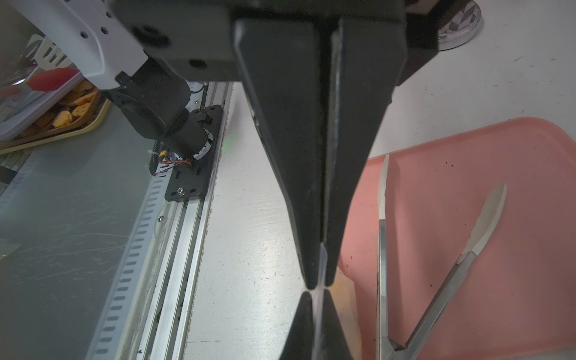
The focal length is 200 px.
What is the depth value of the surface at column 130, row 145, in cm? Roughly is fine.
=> 42 centimeters, roughly.
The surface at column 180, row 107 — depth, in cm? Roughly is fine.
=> 29 centimeters, roughly.
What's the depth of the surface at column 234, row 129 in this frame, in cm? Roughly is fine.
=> Somewhere near 38 centimeters.
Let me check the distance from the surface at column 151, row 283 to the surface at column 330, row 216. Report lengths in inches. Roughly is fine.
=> Just about 12 inches.
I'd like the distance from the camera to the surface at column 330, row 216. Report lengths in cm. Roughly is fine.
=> About 7 centimeters from the camera.
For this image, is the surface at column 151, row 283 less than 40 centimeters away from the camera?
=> yes
